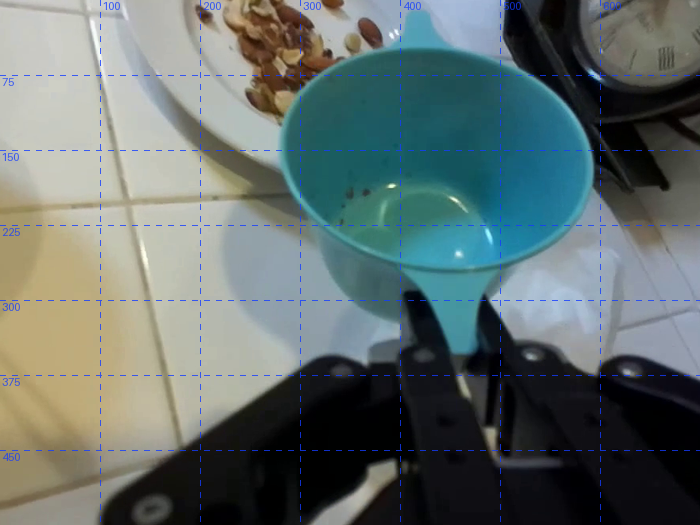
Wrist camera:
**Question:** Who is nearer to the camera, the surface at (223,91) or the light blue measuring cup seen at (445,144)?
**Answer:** the light blue measuring cup seen at (445,144)

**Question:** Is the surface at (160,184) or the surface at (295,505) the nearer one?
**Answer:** the surface at (295,505)

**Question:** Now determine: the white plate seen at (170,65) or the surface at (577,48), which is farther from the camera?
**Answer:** the surface at (577,48)

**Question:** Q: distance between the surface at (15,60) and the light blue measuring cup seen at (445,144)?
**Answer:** 20.1 cm

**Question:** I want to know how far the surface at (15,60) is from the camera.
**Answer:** 26.6 cm

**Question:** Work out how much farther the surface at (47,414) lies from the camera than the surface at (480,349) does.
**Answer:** 6.3 cm

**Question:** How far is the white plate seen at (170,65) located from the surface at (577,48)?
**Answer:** 29.7 cm

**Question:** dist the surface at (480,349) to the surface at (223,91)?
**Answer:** 20.8 cm

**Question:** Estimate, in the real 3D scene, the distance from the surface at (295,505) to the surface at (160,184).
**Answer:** 20.0 cm

